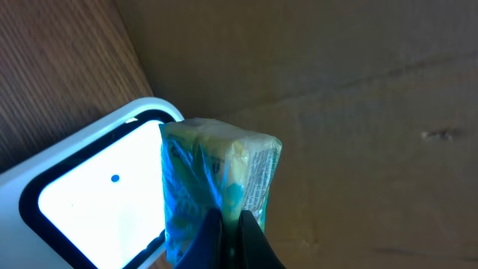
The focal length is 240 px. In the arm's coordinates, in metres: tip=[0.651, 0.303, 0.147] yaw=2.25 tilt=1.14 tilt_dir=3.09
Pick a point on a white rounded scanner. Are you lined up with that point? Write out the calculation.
White rounded scanner: at (83, 202)
Spot straight below the gripper: (126, 217)
Error right in the image ≈ -0.024 m
Error up in the image ≈ 0.007 m
Image right, in the arm's axes = (cos(yaw), sin(yaw)) = (cos(2.25), sin(2.25)) = (-0.628, 0.778)
Image up, in the arm's axes = (-sin(yaw), cos(yaw)) = (-0.778, -0.628)
Move = error right × image right + error up × image up = -0.024 × (-0.628, 0.778) + 0.007 × (-0.778, -0.628) = (0.010, -0.023) m
New position = tip + move = (0.651, 0.303) + (0.010, -0.023) = (0.661, 0.280) m
Length of the move = √(0.010² + (-0.023)²) = 0.025 m
Lined up (within 0.02 m)? 0.025 ≥ 0.02, so no
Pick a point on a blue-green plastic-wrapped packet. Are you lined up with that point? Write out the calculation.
Blue-green plastic-wrapped packet: at (217, 175)
Spot straight below the gripper: (126, 217)
Error right in the image ≈ -0.016 m, ignoring height (the point only appears right of the landing spot because of the viewpoint)
Error up in the image ≈ 0.015 m
Image right, in the arm's axes = (cos(yaw), sin(yaw)) = (cos(2.25), sin(2.25)) = (-0.628, 0.778)
Image up, in the arm's axes = (-sin(yaw), cos(yaw)) = (-0.778, -0.628)
Move = error right × image right + error up × image up = -0.016 × (-0.628, 0.778) + 0.015 × (-0.778, -0.628) = (-0.002, -0.022) m
New position = tip + move = (0.651, 0.303) + (-0.002, -0.022) = (0.649, 0.281) m
Length of the move = √((-0.002)² + (-0.022)²) = 0.022 m
Lined up (within 0.02 m)? 0.022 ≥ 0.02, so no
